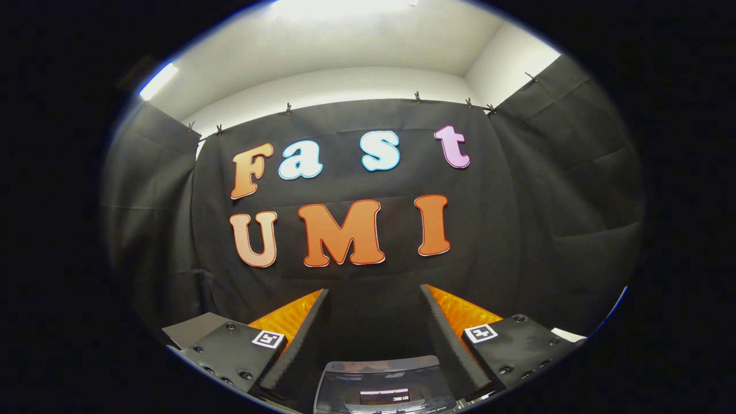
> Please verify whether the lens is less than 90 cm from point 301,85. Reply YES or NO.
NO
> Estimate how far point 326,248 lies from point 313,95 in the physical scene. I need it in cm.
about 139.6 cm
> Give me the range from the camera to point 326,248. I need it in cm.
about 79.0 cm
